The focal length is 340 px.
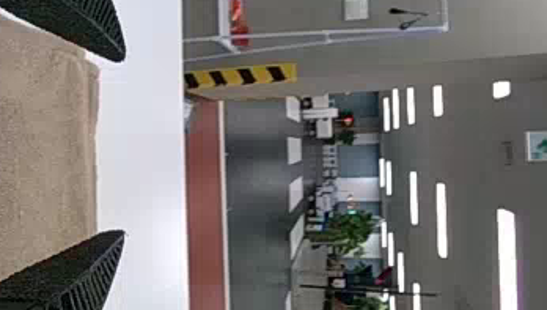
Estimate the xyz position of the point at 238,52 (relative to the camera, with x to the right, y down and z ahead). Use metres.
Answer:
(-0.212, -0.608, 1.999)

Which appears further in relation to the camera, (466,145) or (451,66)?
(466,145)

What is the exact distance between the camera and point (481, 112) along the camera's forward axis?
13.751 ft

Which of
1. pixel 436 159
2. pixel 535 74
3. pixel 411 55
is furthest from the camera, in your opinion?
pixel 436 159

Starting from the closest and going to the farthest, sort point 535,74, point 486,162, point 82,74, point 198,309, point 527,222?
1. point 82,74
2. point 535,74
3. point 198,309
4. point 527,222
5. point 486,162

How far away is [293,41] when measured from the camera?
1976 millimetres

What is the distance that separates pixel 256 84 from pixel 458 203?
169.67 inches

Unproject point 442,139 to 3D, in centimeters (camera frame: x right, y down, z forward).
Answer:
(284.5, -27.1, 584.1)

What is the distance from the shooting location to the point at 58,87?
12.11 inches

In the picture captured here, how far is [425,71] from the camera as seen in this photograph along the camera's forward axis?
6.794ft

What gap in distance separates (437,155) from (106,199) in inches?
257.93

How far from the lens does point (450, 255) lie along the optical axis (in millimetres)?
5579

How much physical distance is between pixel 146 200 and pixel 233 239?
313.8cm

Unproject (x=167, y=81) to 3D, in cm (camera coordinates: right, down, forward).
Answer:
(-16.5, -11.5, 51.8)

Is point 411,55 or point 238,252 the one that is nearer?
point 411,55

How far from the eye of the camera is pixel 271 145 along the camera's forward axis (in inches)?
207.11

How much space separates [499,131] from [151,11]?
417.7 centimetres

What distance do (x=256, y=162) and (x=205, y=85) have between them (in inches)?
90.07

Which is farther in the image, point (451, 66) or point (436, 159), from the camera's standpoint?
point (436, 159)

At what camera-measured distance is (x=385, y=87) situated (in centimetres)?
252.0

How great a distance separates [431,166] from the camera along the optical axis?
657.0 cm

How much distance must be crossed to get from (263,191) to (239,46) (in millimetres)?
2972

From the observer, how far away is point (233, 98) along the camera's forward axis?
2.80 metres
